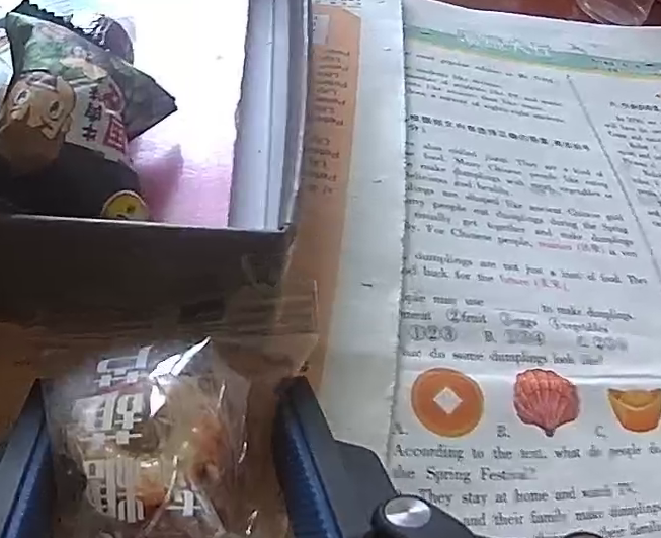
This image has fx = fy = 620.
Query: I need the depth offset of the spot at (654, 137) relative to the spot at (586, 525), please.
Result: 4.0 inches.
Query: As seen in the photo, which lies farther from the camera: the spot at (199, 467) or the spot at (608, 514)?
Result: The spot at (608, 514).
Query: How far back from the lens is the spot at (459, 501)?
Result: 5.1 inches.
